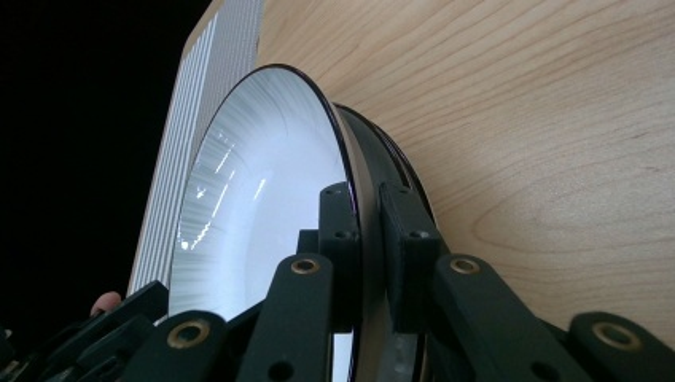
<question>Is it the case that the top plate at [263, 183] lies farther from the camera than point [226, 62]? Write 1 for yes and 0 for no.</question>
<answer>0</answer>
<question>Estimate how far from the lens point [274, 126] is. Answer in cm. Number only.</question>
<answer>18.6</answer>
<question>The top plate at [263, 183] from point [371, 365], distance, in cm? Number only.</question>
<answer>14.0</answer>
